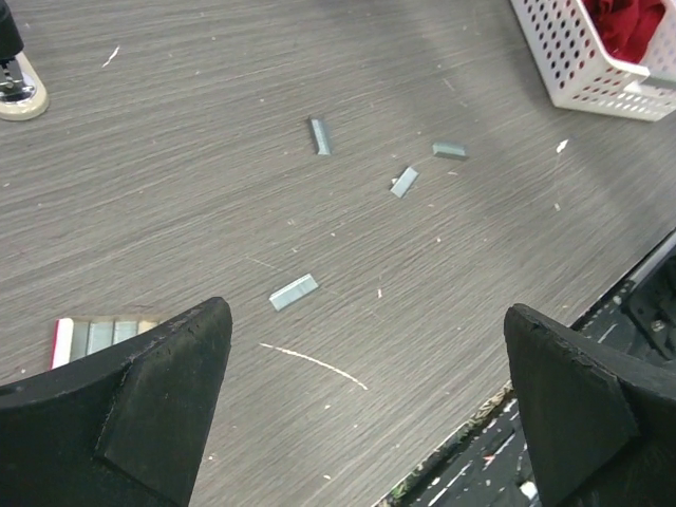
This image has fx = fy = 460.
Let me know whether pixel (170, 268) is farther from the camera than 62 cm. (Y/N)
N
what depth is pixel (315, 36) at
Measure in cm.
43.6 cm
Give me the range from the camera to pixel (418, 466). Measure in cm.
30.6 cm
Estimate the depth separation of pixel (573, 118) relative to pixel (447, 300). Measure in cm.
15.9 cm
